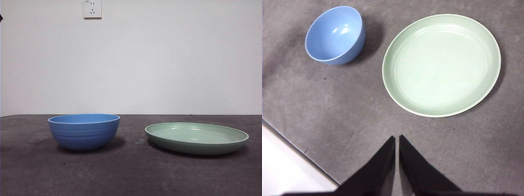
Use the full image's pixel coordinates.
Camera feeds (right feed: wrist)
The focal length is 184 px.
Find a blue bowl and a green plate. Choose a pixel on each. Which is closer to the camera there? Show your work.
Blue bowl: pixel (335, 34), depth ~ 43.3 cm
Green plate: pixel (441, 64), depth ~ 34.0 cm
Comparison: 34.0 < 43.3
Closer: green plate
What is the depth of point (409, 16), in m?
0.41
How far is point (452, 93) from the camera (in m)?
0.32
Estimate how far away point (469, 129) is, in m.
0.29
